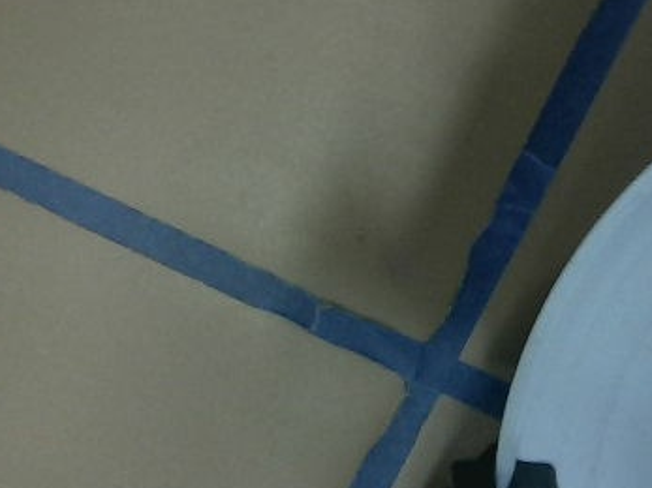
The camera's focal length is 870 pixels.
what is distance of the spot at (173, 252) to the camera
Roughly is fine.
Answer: Approx. 218 mm.
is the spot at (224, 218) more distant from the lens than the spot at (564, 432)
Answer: Yes.
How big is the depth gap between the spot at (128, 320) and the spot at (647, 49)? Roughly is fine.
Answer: Approx. 30 mm.
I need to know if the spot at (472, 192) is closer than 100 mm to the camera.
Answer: No.
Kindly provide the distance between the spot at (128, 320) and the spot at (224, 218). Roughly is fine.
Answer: Approx. 36 mm.
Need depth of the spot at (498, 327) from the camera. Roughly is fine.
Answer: Approx. 214 mm.
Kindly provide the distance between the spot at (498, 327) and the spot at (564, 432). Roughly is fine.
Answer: Approx. 37 mm.
